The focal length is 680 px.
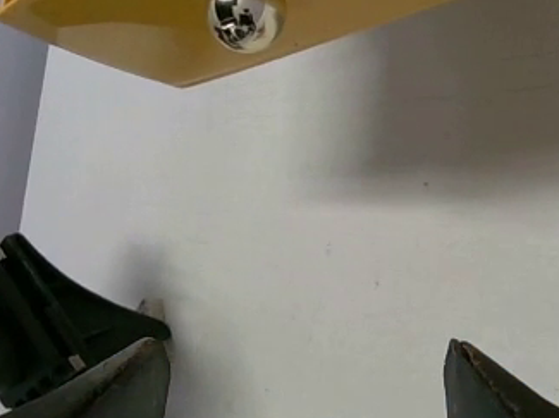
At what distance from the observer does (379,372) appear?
1.022ft

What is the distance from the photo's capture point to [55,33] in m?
0.26

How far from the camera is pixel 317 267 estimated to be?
361 millimetres

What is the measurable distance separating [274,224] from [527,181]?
168 mm

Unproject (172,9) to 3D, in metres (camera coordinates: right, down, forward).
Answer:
(-0.033, -0.063, 0.224)

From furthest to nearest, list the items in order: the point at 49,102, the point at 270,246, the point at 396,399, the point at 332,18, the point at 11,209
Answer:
the point at 11,209 → the point at 49,102 → the point at 270,246 → the point at 396,399 → the point at 332,18

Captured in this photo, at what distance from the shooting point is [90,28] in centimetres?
24.9

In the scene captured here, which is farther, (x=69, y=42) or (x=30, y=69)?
(x=30, y=69)

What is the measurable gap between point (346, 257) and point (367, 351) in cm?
5.1

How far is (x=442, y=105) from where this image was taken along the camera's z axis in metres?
0.31

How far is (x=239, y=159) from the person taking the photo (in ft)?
1.45

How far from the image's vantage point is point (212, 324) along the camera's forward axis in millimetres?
433

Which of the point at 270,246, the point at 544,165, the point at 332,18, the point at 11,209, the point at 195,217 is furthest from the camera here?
the point at 11,209

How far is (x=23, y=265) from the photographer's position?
0.41 m

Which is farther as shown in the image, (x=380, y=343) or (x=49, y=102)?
(x=49, y=102)

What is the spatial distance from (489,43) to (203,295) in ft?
0.80

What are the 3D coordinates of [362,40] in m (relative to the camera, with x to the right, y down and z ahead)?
(0.045, -0.089, 0.367)

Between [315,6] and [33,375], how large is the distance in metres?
0.29

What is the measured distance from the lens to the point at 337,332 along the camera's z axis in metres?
0.34

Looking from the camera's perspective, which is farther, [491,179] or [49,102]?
[49,102]

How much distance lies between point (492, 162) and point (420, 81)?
6.3 cm

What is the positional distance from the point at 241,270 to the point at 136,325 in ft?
0.30

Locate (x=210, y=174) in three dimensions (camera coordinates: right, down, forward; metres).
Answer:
(-0.046, -0.022, 0.467)
